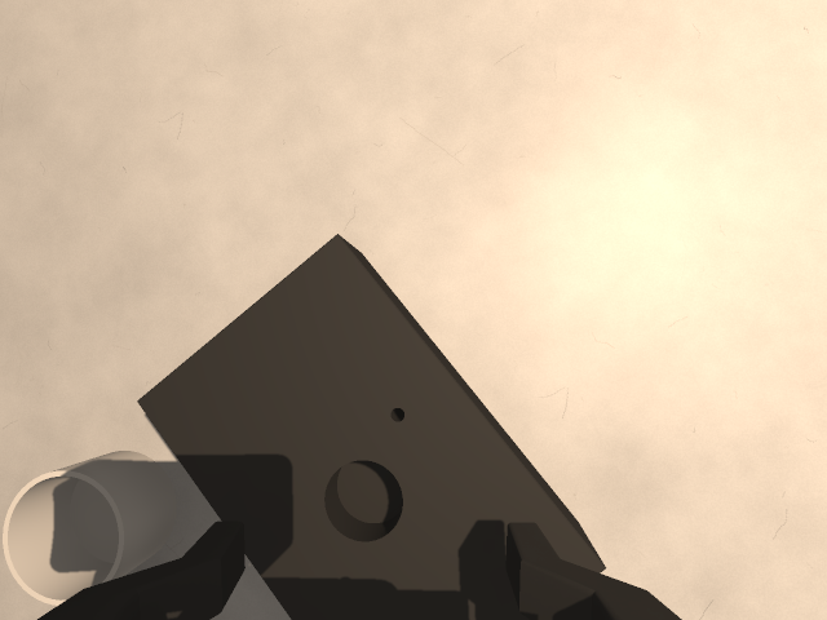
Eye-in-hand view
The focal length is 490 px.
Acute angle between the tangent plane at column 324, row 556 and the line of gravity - 90°
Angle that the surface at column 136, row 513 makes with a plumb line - 0°
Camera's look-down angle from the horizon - 83°
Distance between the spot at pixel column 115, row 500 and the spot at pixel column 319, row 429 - 4 inches
